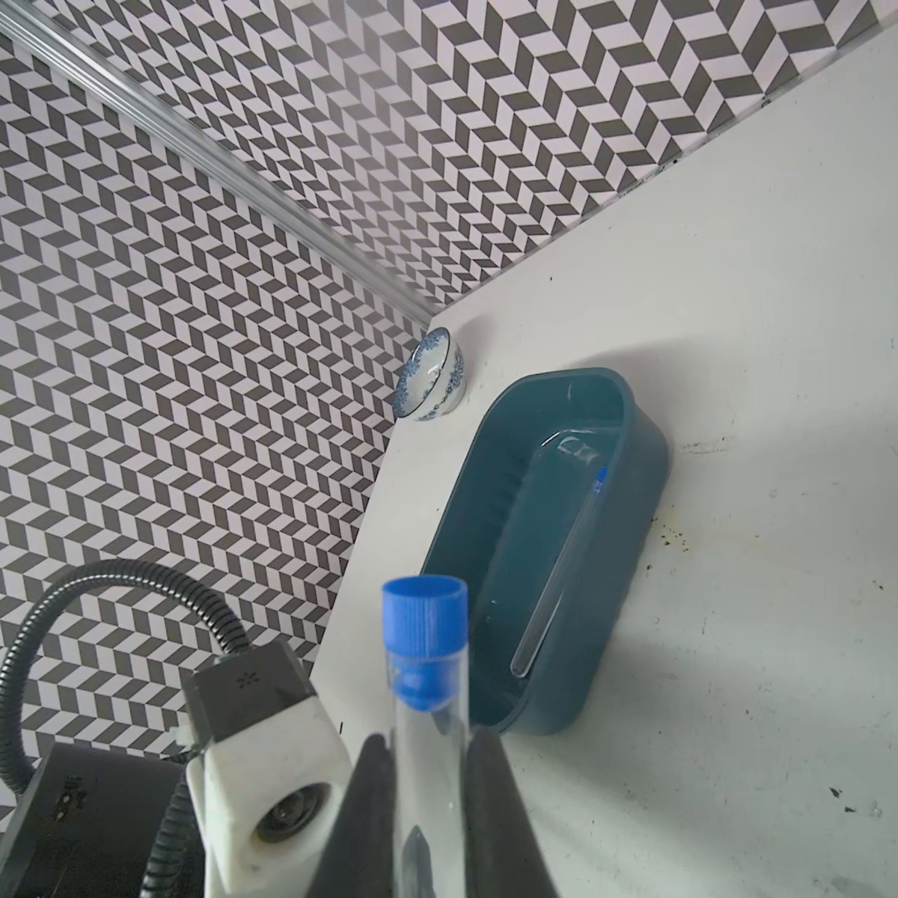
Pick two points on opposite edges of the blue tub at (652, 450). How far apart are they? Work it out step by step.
Physical size ≈ 15.5 cm
Edges: (444, 507), (631, 580)
Apparent size = √((631 − 444)² + (580 − 507)²) = 201 px
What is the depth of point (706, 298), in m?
0.365
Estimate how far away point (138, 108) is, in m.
0.646
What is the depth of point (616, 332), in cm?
42.9
